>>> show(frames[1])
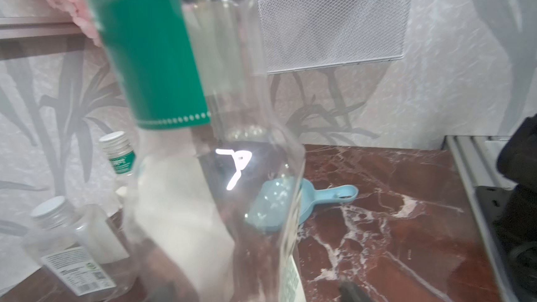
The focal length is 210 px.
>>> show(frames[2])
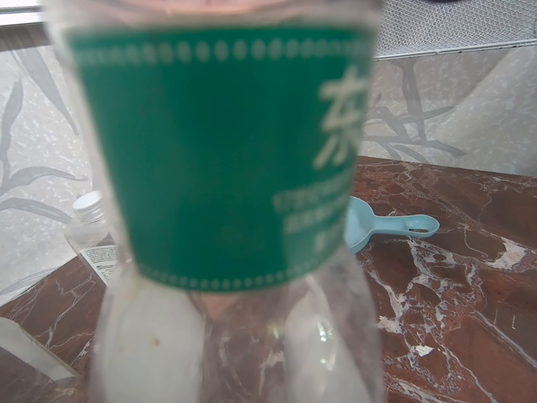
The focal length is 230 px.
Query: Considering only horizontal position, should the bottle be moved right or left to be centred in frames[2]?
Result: right
